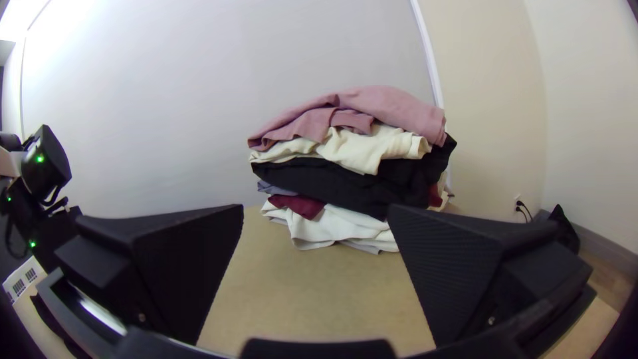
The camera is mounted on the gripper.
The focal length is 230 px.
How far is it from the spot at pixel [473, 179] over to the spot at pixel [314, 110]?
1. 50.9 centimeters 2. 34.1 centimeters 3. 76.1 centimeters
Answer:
3. 76.1 centimeters
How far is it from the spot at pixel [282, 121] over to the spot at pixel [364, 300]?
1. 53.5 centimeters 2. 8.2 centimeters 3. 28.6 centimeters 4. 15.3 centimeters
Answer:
3. 28.6 centimeters
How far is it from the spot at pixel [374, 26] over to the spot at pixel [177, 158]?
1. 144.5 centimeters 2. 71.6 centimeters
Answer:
2. 71.6 centimeters
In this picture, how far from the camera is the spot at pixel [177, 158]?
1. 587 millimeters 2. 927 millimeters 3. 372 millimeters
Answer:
1. 587 millimeters
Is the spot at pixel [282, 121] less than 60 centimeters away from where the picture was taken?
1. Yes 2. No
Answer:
1. Yes
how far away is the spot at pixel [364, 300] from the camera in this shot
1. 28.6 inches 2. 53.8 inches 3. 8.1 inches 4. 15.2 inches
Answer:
3. 8.1 inches
